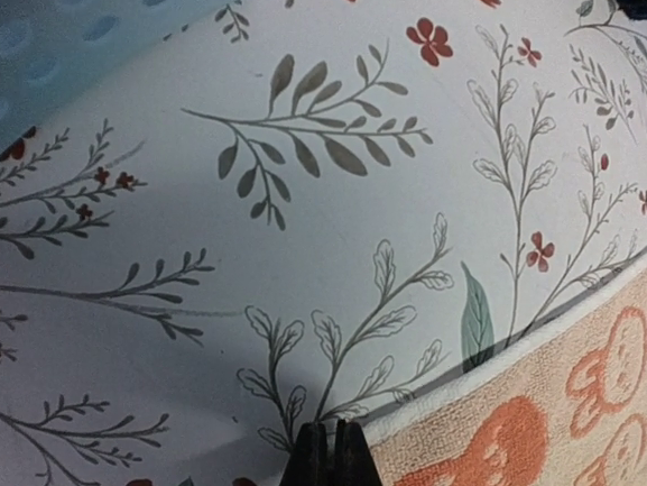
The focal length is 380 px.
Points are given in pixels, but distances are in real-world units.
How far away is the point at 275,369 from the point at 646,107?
0.211 metres

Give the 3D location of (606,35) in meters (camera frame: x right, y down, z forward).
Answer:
(0.139, -0.103, 0.133)

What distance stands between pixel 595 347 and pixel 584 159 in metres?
0.075

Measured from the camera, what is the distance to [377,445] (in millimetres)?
100

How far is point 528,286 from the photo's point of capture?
115mm

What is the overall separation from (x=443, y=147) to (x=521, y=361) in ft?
0.248

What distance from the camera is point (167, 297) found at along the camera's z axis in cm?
8.9

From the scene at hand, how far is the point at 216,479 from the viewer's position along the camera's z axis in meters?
0.090

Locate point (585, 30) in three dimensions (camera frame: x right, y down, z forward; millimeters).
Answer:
(121, -98, 129)

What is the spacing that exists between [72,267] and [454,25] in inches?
5.38

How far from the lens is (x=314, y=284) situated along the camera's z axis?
9.7 centimetres

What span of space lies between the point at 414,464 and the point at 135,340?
89 millimetres

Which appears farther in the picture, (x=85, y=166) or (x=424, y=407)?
(x=424, y=407)

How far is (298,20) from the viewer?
9.7cm

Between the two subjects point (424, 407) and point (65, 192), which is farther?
point (424, 407)

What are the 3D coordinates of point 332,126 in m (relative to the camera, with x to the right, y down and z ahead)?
(0.002, -0.031, 0.099)

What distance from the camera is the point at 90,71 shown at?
7.5 cm

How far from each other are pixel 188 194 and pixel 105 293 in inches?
1.29

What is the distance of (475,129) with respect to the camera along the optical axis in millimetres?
110

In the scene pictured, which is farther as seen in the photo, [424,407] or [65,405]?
[424,407]

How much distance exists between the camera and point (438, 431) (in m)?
0.105
